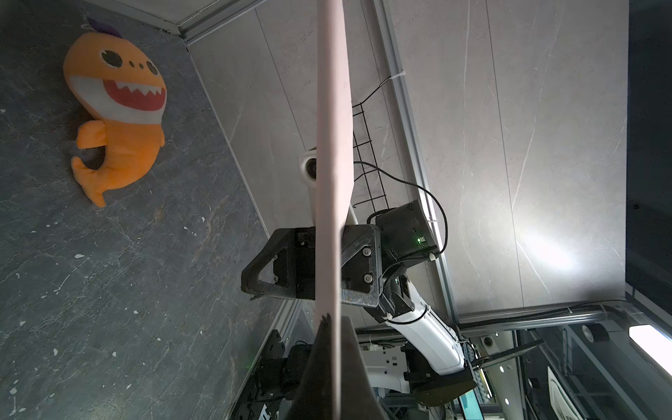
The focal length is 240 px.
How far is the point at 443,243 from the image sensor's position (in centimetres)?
69.8

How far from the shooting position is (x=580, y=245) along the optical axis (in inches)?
25.07

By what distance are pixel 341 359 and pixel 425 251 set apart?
21.0 cm

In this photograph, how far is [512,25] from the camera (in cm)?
51.6

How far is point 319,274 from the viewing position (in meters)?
0.07

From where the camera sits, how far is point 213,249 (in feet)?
1.69

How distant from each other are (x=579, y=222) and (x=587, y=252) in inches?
3.72

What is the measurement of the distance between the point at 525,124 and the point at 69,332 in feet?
2.94

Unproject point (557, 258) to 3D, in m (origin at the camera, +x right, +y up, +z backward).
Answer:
(0.626, -0.153, -0.660)

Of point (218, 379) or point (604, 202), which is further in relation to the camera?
point (604, 202)

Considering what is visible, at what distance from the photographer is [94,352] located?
0.977 feet

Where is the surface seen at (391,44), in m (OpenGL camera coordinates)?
(0.131, 0.341, -0.547)

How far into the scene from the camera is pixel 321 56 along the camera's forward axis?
73mm

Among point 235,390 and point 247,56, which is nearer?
point 235,390

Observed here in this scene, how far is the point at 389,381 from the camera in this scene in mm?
419

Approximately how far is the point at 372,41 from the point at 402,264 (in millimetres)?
530

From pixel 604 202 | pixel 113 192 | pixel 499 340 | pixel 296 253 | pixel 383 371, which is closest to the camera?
pixel 296 253
